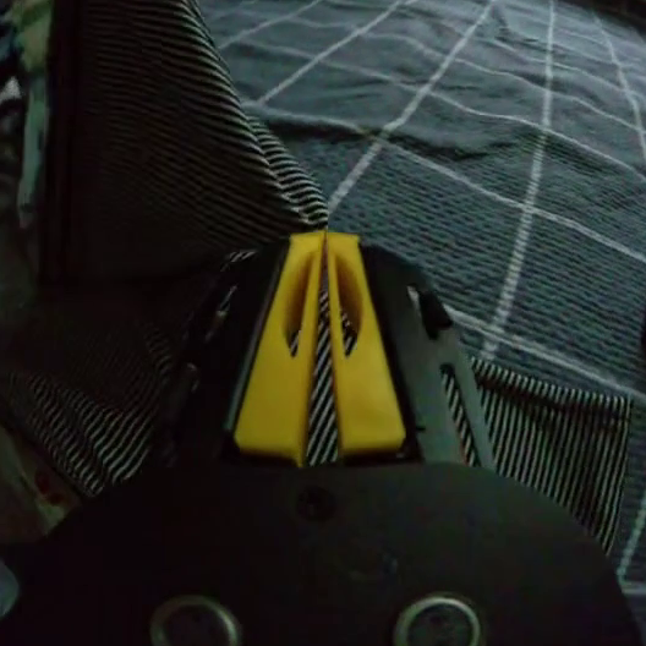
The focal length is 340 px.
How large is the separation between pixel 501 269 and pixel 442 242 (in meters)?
0.087

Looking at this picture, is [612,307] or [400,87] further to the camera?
[400,87]

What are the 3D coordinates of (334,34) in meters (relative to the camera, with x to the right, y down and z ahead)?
(0.025, -0.761, 0.702)

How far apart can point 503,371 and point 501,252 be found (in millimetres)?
170

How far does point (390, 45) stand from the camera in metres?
0.672

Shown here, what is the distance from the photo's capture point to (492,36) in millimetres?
730

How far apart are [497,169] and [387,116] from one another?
0.223 m

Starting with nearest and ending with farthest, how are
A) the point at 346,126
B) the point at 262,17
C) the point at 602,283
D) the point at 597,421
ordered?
1. the point at 597,421
2. the point at 602,283
3. the point at 346,126
4. the point at 262,17

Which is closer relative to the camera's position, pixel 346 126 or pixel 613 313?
pixel 613 313

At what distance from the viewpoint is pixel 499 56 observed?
666mm

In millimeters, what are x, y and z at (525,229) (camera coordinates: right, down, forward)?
(297, -125, 436)

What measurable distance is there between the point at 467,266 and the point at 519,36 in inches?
39.92

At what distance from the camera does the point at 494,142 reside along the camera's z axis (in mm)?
513

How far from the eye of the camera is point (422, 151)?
0.502m

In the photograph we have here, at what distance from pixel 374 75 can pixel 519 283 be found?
21.40 inches

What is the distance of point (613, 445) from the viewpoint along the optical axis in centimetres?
29.3

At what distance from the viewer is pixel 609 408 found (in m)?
0.309

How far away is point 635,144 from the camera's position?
1.664 ft

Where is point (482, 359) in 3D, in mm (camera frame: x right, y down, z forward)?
(179, 47, 368)

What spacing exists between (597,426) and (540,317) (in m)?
0.151

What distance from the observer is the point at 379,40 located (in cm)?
68.4

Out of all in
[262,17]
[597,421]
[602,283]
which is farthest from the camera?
[262,17]

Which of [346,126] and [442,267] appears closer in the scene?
[442,267]
